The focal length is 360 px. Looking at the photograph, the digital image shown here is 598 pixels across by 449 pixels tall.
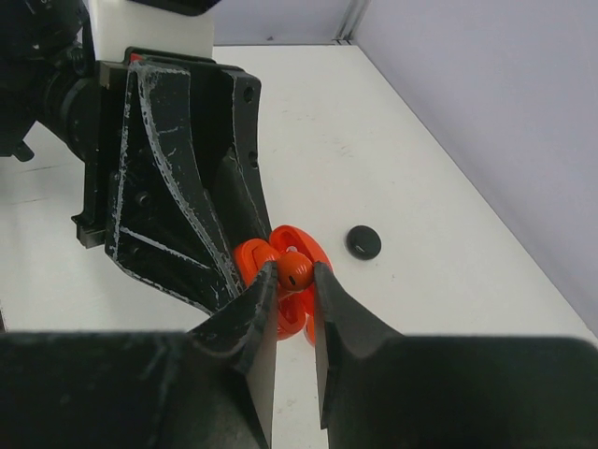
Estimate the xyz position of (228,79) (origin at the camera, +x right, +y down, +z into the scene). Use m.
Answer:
(-0.035, -0.071, 0.175)

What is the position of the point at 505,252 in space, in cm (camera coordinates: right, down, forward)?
(34.2, 4.1, 60.0)

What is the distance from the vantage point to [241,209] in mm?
185

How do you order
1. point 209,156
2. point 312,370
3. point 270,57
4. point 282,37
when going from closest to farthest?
point 209,156
point 312,370
point 270,57
point 282,37

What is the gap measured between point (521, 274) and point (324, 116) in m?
0.417

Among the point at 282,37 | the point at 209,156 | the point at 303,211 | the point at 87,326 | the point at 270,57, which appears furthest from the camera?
the point at 282,37

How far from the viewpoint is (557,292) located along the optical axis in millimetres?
592

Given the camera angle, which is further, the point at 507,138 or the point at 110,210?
the point at 507,138

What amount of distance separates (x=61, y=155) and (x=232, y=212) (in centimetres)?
34.1

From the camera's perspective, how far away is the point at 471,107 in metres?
0.653

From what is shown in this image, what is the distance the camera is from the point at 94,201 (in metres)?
0.173

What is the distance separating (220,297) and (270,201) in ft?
1.070

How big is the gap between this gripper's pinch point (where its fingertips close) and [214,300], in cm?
4.8

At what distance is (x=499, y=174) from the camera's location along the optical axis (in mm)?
644

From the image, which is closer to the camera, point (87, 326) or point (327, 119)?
point (87, 326)

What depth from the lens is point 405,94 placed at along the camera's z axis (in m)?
0.758

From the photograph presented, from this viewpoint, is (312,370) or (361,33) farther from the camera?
(361,33)

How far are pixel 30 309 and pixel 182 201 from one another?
276 millimetres

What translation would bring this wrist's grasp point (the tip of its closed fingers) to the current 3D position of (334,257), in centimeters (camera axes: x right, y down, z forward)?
(4.6, 2.2, 32.6)

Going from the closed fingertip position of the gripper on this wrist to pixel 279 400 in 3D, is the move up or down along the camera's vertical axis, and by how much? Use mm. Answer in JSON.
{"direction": "down", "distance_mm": 155}

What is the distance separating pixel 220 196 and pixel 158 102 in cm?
6.0

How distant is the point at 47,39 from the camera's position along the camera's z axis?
0.179 meters

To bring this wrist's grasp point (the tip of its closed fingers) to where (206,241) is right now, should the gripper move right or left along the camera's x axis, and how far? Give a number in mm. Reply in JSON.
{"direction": "left", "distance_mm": 40}

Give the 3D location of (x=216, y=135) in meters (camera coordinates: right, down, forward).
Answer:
(-0.043, -0.047, 0.186)

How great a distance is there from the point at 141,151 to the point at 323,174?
40.8cm

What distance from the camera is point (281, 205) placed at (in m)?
0.491

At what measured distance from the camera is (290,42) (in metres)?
0.811
